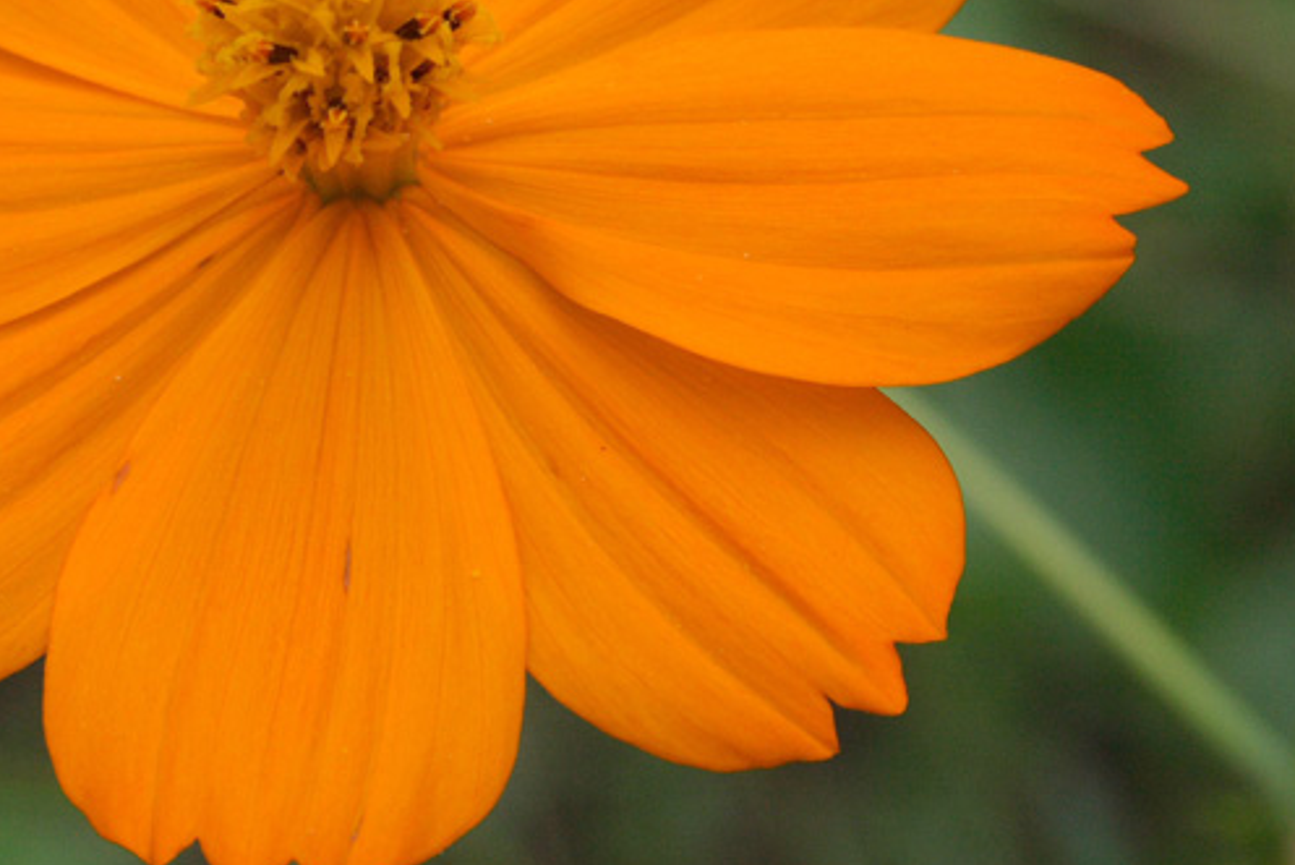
**Question:** Give me the depth of the flower stem located at (1121, 615). Measure in mm.
**Answer:** Approximately 114 millimetres

**Question:** At what distance from the camera does the orange cosmos flower located at (364, 186) appear? Measure in mm.
**Answer:** Approximately 103 millimetres

**Question:** The ray petal located at (815, 197) is how far from the camera? Measure in mm.
**Answer:** Approximately 95 millimetres

**Question:** Length of the straight line joining the spot at (677, 1) and the ray petal located at (815, 197)? Measure in mm.
**Answer:** Approximately 9 millimetres

